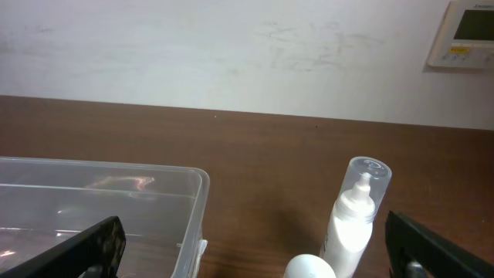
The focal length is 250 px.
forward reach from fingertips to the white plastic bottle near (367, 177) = 82 millimetres
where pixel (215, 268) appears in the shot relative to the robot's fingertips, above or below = below
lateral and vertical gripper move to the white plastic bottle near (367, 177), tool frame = right: 89 millimetres / down: 30 millimetres
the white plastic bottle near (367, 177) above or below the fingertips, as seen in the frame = above
